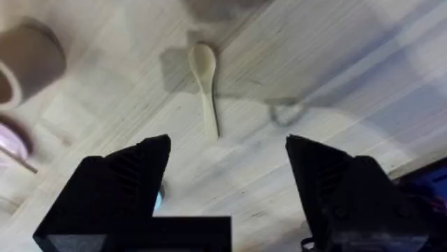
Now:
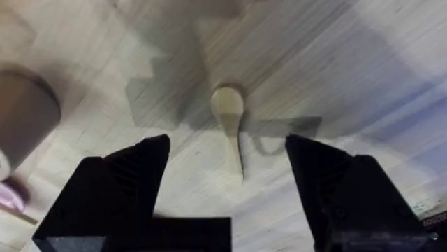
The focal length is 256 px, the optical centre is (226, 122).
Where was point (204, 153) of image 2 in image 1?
[184, 108]
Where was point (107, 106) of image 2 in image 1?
[104, 60]
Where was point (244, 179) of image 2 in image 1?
[220, 137]
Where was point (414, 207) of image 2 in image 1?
hidden
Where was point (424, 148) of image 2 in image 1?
[372, 110]
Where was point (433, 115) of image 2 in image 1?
[375, 78]
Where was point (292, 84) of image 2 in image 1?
[256, 44]
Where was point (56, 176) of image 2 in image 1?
[57, 127]
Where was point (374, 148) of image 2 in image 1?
[329, 108]
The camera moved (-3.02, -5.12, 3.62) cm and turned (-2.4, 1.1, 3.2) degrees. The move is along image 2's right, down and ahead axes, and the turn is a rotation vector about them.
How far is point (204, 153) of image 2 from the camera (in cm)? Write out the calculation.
Same point in image 1: (184, 108)
Lens distortion: small
Without the rotation = (184, 108) rotated by (2.4, -1.1, -3.2) degrees = (178, 100)
Parallax in y = 100 - 153 = -53 px
Pixels from centre = 100 - 122 = -22 px
Depth = (focal length * move down - pixels from centre * move ahead) / parallax = (256 * (-5.12) - (-22) * 3.62) / (-53) = (-1310.72 - (-79.64)) / (-53) = -1231.08 / (-53) = 23.2 cm
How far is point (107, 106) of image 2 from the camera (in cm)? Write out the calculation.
Same point in image 1: (104, 60)
Lens distortion: small
Without the rotation = (104, 60) rotated by (2.4, -1.1, -3.2) degrees = (93, 55)
Parallax in y = 55 - 106 = -51 px
Pixels from centre = 55 - 122 = -67 px
Depth = (focal length * move down - pixels from centre * move ahead) / parallax = (256 * (-5.12) - (-67) * 3.62) / (-51) = (-1310.72 - (-242.54)) / (-51) = -1068.18 / (-51) = 20.9 cm
